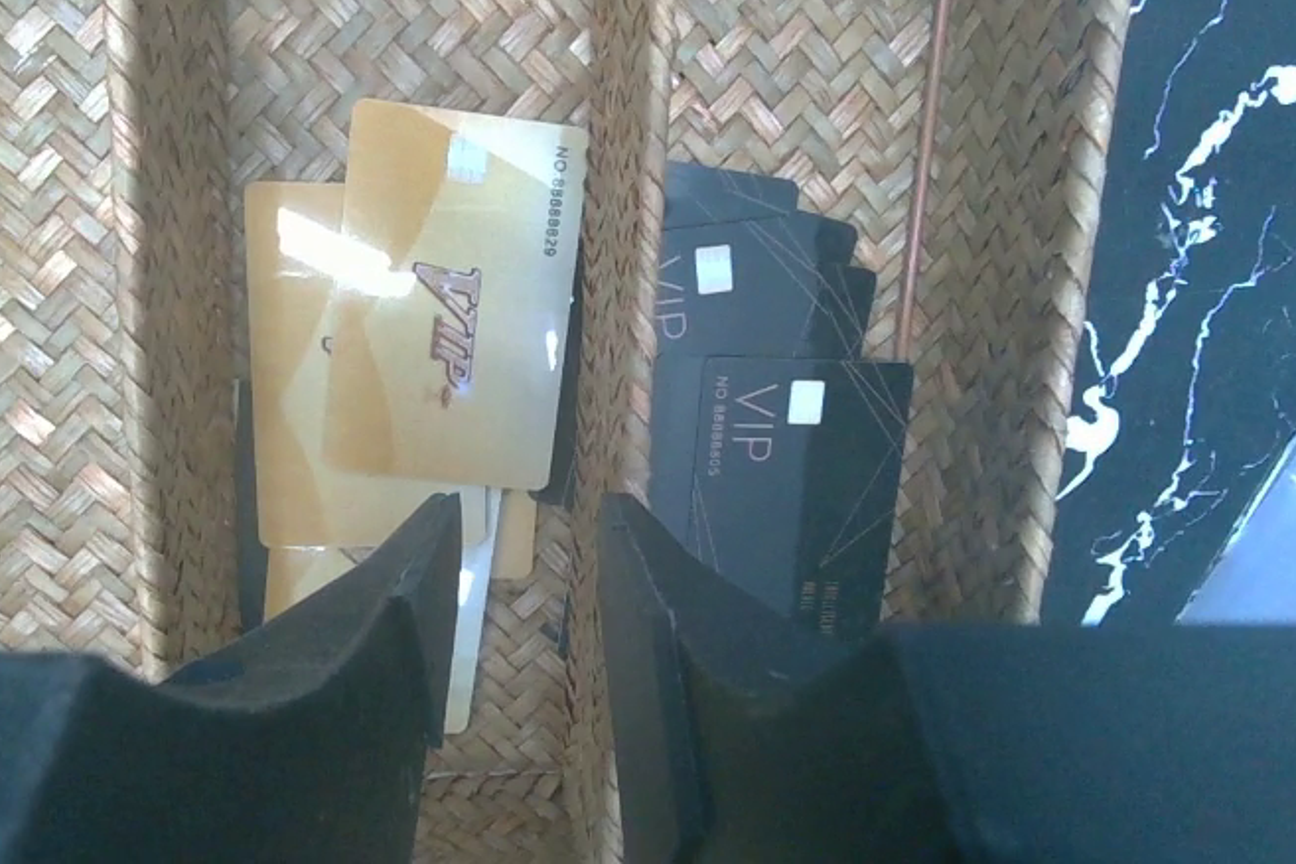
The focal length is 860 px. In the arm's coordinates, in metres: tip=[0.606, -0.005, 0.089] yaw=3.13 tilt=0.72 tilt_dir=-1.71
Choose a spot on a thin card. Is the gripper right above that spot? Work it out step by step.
Thin card: at (466, 182)
Spot straight below the gripper: (502, 440)
Gap right in the picture ≈ -0.008 m
Gap up in the picture ≈ 0.060 m
Picture right, in the arm's axes = (cos(yaw), sin(yaw)) = (cos(3.13), sin(3.13)) = (-1.000, 0.012)
Picture up, in the arm's axes = (-sin(yaw), cos(yaw)) = (-0.012, -1.000)
Move = gap right × picture right + gap up × picture up = -0.008 × (-1.000, 0.012) + 0.060 × (-0.012, -1.000) = (0.007, -0.060) m
Target = tip + move = (0.606, -0.005) + (0.007, -0.060) = (0.613, -0.065) m
Distance to move = √(0.007² + (-0.060)²) = 0.060 m
Lined up (within 0.02 m)? 0.060 ≥ 0.02, so no
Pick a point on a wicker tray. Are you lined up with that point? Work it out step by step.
Wicker tray: at (81, 70)
Spot straight below the gripper: (502, 440)
Gap right in the picture ≈ -0.090 m
Gap up in the picture ≈ 0.084 m
Picture right, in the arm's axes = (cos(yaw), sin(yaw)) = (cos(3.13), sin(3.13)) = (-1.000, 0.012)
Picture up, in the arm's axes = (-sin(yaw), cos(yaw)) = (-0.012, -1.000)
Move = gap right × picture right + gap up × picture up = -0.090 × (-1.000, 0.012) + 0.084 × (-0.012, -1.000) = (0.089, -0.085) m
Target = tip + move = (0.606, -0.005) + (0.089, -0.085) = (0.695, -0.090) m
Distance to move = √(0.089² + (-0.085)²) = 0.123 m
Lined up (within 0.02 m)? 0.123 ≥ 0.02, so no
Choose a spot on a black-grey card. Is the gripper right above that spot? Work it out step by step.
Black-grey card: at (797, 419)
Spot straight below the gripper: (502, 440)
Gap right in the picture ≈ 0.073 m
Gap up in the picture ≈ 0.004 m
Picture right, in the arm's axes = (cos(yaw), sin(yaw)) = (cos(3.13), sin(3.13)) = (-1.000, 0.012)
Picture up, in the arm's axes = (-sin(yaw), cos(yaw)) = (-0.012, -1.000)
Move = gap right × picture right + gap up × picture up = 0.073 × (-1.000, 0.012) + 0.004 × (-0.012, -1.000) = (-0.073, -0.003) m
Target = tip + move = (0.606, -0.005) + (-0.073, -0.003) = (0.533, -0.008) m
Distance to move = √((-0.073)² + (-0.003)²) = 0.073 m
Lined up (within 0.02 m)? 0.073 ≥ 0.02, so no
